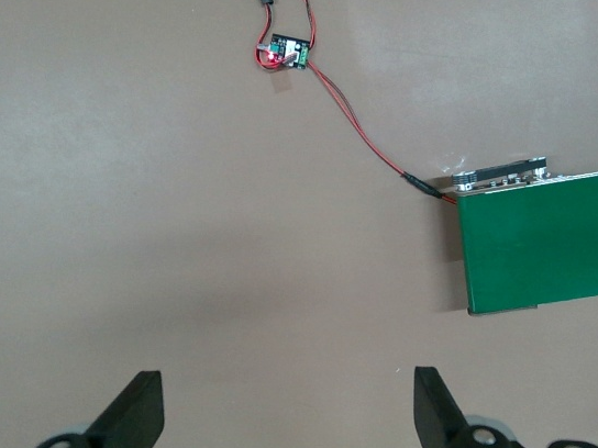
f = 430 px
Prompt: Straight-line distance, the surface at (114, 335) to the surface at (516, 25)? A rough figure will do.
Response: Roughly 27 inches

Prompt: Distance from the surface at (45, 23) to the surface at (10, 67)? A rough figure will do.
Response: Roughly 3 inches

Prompt: Would you say the surface at (10, 67) lies more than 41 inches from where the camera is?
Response: No

Prompt: Give me the direct distance from the surface at (465, 167) to the surface at (307, 382). A rough figure will do.
Response: Roughly 15 inches

Prompt: Depth of the surface at (307, 382) from the viewer? A rough figure will do.
Response: Roughly 25 inches

Prompt: How far from the camera would you say the surface at (114, 335) is? A rough figure will do.
Response: Roughly 25 inches

Prompt: Check if the surface at (510, 387) is closer to camera than the surface at (516, 25).
Response: No

